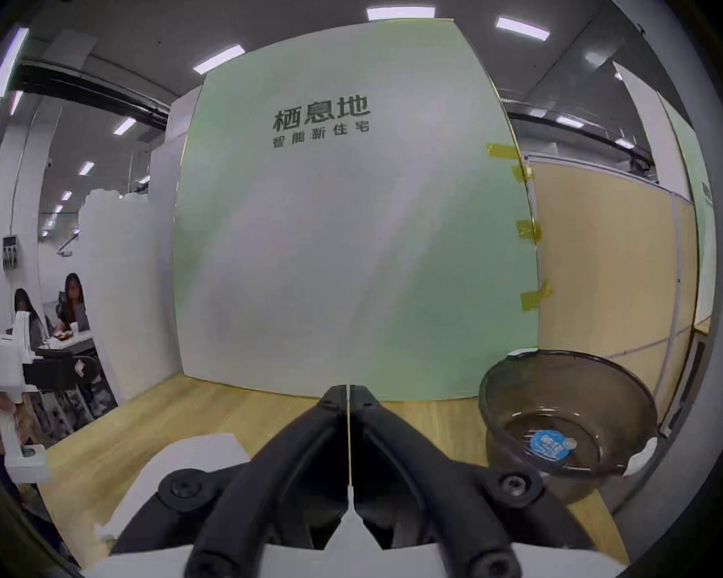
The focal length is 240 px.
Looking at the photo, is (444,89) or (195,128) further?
(195,128)

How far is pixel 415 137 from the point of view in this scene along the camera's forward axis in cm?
55.5

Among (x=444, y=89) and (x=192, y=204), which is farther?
(x=192, y=204)

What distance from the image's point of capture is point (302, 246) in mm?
602

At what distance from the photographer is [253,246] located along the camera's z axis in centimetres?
62.0

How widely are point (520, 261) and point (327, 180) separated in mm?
556

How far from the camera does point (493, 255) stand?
538mm

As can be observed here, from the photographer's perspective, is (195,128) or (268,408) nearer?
(268,408)

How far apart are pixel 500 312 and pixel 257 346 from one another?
26.40 inches

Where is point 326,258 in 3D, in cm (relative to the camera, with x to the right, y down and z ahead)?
(-8.9, -7.7, 59.4)

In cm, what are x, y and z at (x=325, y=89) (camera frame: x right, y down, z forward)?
(-10.8, -64.5, 58.1)

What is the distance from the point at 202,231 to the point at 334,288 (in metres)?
0.49

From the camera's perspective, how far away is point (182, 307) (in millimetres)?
664

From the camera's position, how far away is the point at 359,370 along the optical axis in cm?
59.3

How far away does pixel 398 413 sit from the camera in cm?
53.4

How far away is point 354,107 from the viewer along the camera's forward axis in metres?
0.57

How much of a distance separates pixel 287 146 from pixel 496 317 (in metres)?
0.75

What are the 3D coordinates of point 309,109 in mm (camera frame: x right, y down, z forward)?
(-156, -561, 590)

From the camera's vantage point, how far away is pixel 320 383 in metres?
0.61

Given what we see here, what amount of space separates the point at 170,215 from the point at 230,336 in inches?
21.41

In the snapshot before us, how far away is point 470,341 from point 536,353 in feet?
0.57
